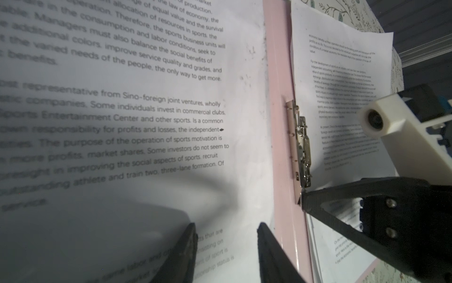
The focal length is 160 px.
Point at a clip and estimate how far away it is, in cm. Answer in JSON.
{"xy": [299, 139], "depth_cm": 15.1}
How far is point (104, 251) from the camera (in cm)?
7.3
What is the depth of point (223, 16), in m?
0.12
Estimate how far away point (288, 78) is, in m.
0.16
